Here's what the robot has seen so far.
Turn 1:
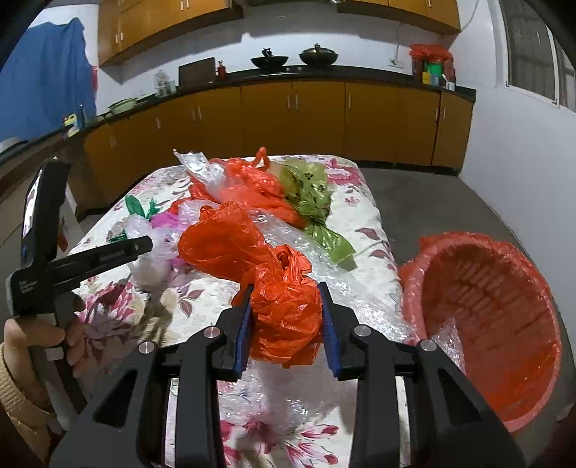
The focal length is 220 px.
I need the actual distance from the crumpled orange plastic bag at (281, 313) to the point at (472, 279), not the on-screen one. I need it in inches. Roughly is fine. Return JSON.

{"answer_in": 14}

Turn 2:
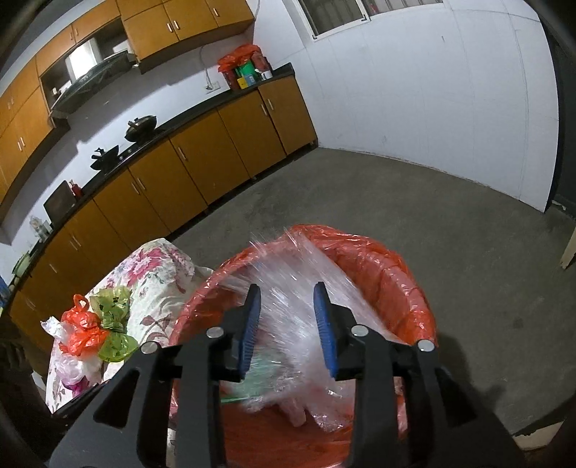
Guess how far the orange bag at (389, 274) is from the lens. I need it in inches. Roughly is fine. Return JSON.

{"answer_in": 8}

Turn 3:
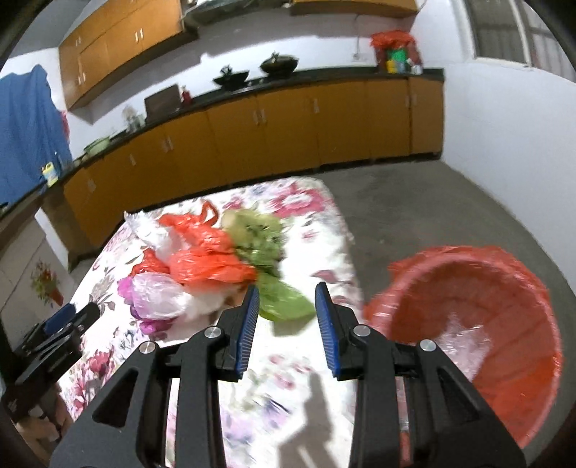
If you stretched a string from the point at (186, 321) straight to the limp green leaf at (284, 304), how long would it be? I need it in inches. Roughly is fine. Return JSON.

{"answer_in": 5}

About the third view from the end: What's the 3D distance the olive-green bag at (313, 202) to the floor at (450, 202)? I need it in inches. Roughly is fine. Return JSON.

{"answer_in": 58}

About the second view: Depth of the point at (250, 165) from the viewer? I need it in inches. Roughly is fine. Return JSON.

{"answer_in": 68}

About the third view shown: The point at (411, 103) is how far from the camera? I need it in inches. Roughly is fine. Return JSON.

{"answer_in": 51}

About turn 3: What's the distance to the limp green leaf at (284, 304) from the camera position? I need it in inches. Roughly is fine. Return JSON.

{"answer_in": 8}

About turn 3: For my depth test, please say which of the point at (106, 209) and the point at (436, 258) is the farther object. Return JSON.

{"answer": "point at (106, 209)"}

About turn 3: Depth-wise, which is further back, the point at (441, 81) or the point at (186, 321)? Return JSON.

{"answer": "point at (441, 81)"}

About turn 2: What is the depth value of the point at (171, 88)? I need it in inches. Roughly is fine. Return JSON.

{"answer_in": 61}

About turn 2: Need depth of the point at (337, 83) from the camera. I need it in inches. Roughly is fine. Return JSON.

{"answer_in": 51}

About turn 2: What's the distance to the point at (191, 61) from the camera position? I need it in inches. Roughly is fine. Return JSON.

{"answer_in": 59}

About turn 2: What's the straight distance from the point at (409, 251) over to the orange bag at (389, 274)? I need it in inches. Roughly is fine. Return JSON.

{"answer_in": 27}

